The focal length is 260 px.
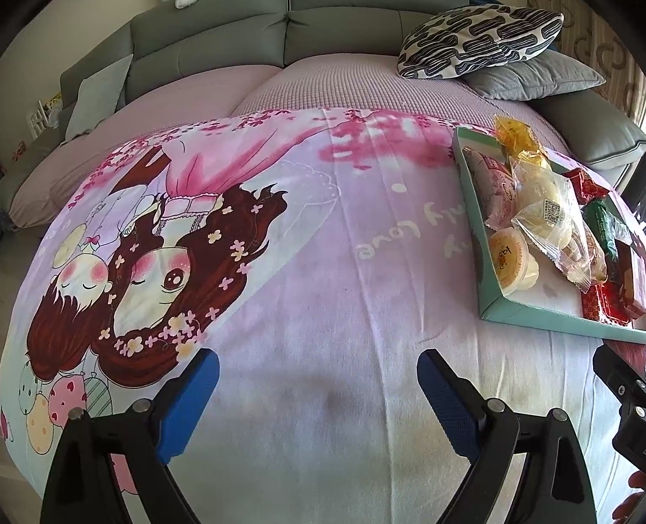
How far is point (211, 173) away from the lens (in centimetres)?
25.5

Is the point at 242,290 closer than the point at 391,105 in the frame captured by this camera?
Yes

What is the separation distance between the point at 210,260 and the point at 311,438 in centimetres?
14.7

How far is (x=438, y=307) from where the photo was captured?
0.157 meters

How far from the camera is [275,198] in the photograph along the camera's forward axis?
8.86 inches

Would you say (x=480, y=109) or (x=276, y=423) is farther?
(x=480, y=109)

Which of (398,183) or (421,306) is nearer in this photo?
(421,306)

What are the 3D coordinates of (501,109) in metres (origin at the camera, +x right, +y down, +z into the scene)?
(0.356, -0.314, 0.361)

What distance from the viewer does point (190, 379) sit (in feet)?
0.264

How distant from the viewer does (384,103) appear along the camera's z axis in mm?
361

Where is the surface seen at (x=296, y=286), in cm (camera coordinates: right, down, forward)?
(-1.8, 1.6, 17.3)

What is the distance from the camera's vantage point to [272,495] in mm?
96

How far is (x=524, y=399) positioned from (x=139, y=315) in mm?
288

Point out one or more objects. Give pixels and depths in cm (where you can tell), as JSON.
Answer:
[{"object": "pink cartoon blanket", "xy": [296, 243], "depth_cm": 19.3}, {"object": "patterned cushion", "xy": [483, 39]}, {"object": "grey sofa", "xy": [216, 36]}]

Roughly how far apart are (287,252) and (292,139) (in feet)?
0.559

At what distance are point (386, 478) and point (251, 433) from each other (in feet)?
0.262

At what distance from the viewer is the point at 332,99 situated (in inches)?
14.78

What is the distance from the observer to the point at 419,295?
0.163 meters
